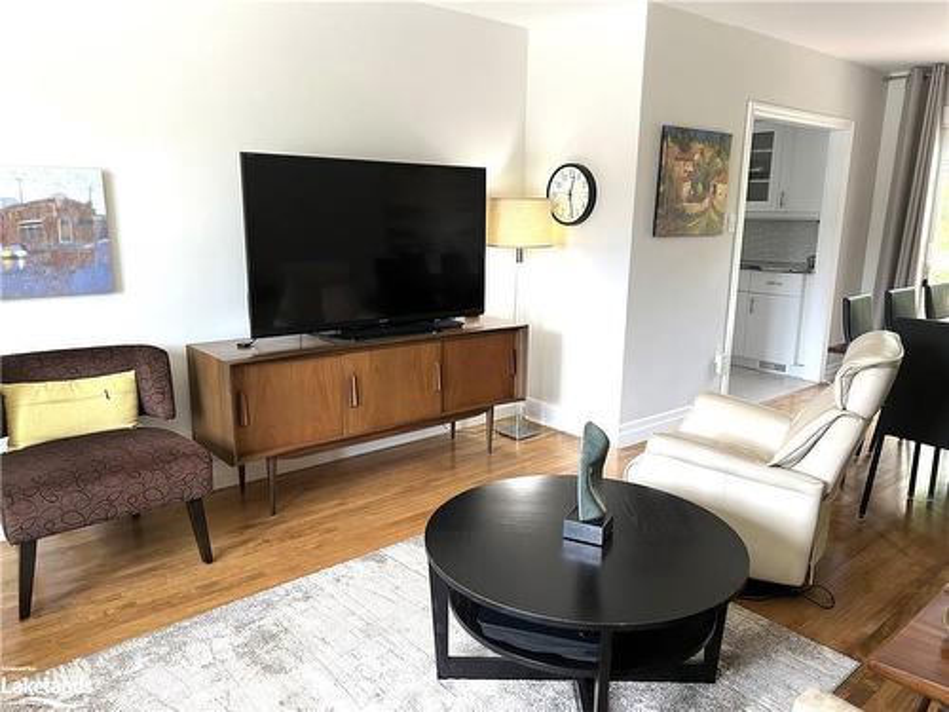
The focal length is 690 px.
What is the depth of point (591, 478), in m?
1.993
